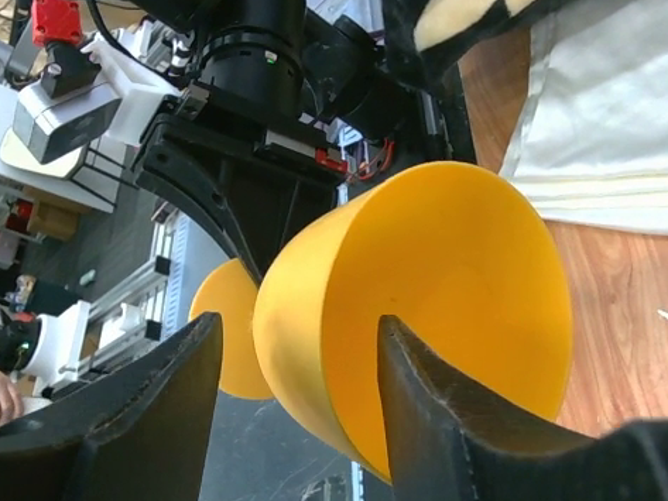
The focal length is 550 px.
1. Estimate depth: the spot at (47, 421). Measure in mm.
It's about 74 mm away.
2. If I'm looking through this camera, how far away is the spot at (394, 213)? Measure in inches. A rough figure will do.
Maybe 7 in.
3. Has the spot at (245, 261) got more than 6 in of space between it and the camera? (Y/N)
Y.
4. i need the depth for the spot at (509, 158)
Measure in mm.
Its depth is about 434 mm.
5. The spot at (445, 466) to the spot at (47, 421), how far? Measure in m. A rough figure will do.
0.05 m
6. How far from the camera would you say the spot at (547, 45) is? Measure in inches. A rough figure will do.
Approximately 17 in.
